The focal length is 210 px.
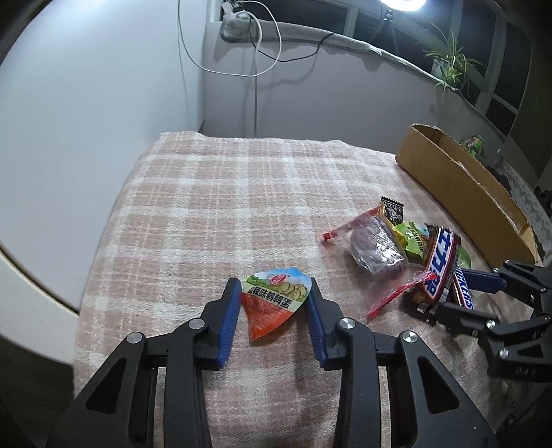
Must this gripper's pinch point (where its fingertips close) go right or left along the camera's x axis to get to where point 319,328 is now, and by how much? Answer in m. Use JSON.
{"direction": "right", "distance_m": 0.019}

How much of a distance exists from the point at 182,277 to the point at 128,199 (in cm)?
9.3

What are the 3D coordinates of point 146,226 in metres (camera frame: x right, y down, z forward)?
(-0.094, -0.002, 0.140)

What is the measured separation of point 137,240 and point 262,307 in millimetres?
102

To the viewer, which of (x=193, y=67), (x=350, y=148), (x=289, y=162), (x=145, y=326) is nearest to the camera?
(x=145, y=326)

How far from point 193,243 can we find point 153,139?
0.642 feet

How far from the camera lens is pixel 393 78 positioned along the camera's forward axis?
0.477 meters

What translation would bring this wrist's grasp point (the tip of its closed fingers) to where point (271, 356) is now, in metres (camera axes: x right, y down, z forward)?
(0.000, 0.034, -0.031)

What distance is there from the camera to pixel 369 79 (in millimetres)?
492

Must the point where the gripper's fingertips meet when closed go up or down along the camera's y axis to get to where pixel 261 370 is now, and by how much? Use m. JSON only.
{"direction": "down", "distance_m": 0.039}

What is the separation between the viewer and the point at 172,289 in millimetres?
116

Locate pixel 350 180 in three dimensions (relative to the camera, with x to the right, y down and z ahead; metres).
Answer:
(0.082, -0.052, 0.209)

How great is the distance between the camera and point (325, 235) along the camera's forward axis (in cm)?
15.5

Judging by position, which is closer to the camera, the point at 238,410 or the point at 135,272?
the point at 238,410

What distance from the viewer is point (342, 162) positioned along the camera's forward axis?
227 millimetres

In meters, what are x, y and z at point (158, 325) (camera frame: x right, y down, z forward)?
(-0.065, 0.055, 0.100)

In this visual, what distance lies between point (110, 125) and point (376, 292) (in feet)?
0.836

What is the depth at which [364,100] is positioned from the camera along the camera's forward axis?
1.806 ft

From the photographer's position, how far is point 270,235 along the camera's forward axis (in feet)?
0.501

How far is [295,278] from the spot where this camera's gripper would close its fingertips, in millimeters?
22

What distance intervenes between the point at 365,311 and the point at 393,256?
0.039 m

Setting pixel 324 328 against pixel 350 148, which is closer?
pixel 324 328

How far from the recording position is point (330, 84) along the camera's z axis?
51.6 cm

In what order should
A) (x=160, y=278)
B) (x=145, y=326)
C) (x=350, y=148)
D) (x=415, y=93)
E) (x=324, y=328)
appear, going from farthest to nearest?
(x=415, y=93) > (x=350, y=148) > (x=160, y=278) > (x=145, y=326) > (x=324, y=328)

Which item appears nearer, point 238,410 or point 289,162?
point 238,410

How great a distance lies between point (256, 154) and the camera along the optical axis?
0.218 meters

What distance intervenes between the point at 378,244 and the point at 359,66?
2.084ft
